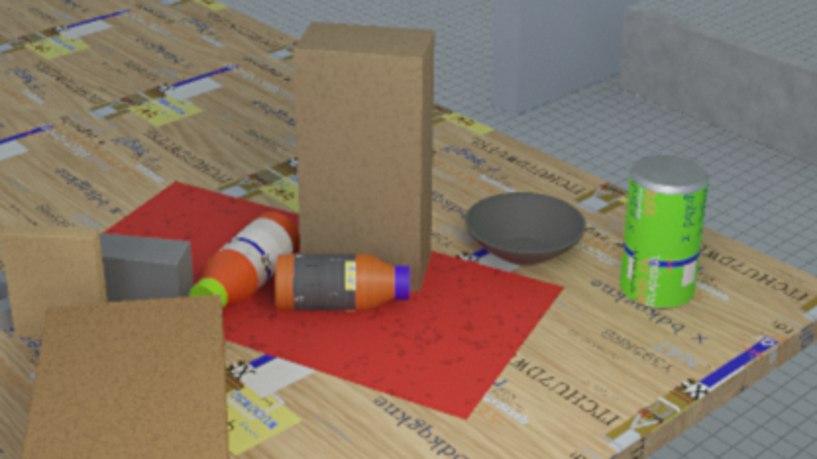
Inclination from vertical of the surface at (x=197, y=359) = 90 degrees
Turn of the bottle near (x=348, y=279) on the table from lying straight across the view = 0 degrees
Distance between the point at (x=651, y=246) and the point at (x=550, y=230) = 0.144 m
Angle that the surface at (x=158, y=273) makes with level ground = 89 degrees
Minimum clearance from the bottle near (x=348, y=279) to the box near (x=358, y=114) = 0.006 m
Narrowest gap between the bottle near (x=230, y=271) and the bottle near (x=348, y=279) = 0.007 m
